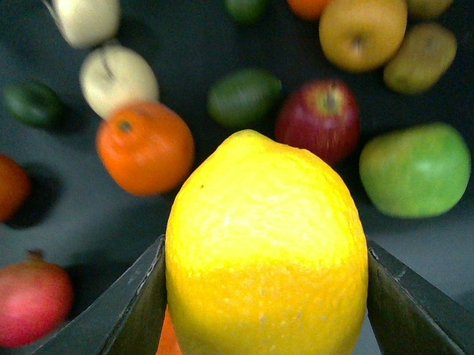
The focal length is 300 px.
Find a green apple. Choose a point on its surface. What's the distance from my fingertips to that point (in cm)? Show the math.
Where the fingertips would meet: at (259, 247), depth ≈ 10.0 cm
Green apple: at (413, 168), depth ≈ 21.1 cm
Ahead = object depth − fingertip depth = 21.1 − 10.0 = 11.1 cm
Right of the fingertips ≈ 12.0 cm
Down from the fingertips ≈ -3.2 cm
Distance = √(ahead² + right² + down²) = √(11.1² + 12.0² + (-3.2)²) = 16.7 cm
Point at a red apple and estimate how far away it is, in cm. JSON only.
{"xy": [318, 120], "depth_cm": 24.0}
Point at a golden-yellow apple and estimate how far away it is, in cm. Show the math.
Position in the image: (361, 31)
Edge pixels: (319, 36), (404, 36)
Size in pixels = 404 − 319 = 85 px
True size ≈ 7.7 cm
Distance = focal length × true size / size in pixels = 300 × 7.7 / 85 = 27.2 cm
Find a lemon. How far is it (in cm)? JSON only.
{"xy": [265, 248], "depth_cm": 7.1}
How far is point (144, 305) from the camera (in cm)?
7.2
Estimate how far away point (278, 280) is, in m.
0.070
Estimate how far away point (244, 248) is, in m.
0.071
